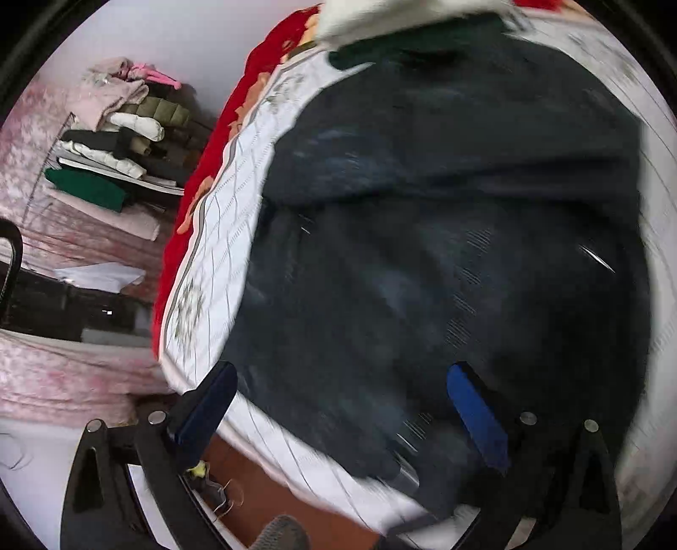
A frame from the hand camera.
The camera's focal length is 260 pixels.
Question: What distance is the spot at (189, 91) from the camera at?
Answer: About 119.3 centimeters.

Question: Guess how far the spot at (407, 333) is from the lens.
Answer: About 18.2 centimeters.

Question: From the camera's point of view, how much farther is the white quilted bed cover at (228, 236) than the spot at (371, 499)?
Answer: About 22.2 centimeters.

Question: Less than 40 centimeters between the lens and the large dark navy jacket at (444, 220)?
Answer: Yes.

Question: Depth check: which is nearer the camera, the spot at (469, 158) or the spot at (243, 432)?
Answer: The spot at (469, 158).

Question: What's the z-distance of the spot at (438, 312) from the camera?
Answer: About 17.1 centimeters.

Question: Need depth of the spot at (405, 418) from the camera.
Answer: About 17.0 centimeters.

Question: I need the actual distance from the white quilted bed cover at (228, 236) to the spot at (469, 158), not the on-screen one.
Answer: About 36.4 centimeters.

